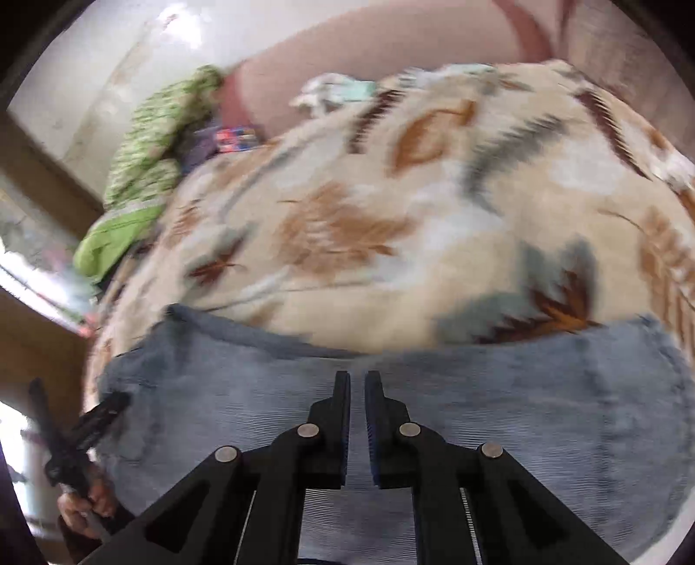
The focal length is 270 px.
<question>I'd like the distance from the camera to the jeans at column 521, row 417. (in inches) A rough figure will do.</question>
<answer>The jeans at column 521, row 417 sits 4 inches from the camera.</answer>
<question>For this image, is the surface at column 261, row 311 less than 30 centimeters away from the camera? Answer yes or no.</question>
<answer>Yes</answer>
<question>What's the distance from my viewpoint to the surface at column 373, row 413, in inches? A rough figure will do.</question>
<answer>In this image, the depth of the surface at column 373, row 413 is roughly 3 inches.</answer>
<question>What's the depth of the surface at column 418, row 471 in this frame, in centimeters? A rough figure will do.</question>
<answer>The surface at column 418, row 471 is at a depth of 6 centimeters.</answer>
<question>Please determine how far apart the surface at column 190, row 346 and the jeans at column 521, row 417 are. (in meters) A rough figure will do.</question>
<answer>The distance separating the surface at column 190, row 346 and the jeans at column 521, row 417 is roughly 0.29 meters.</answer>
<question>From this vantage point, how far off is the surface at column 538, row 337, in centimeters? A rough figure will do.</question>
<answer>The surface at column 538, row 337 appears at a camera distance of 13 centimeters.</answer>
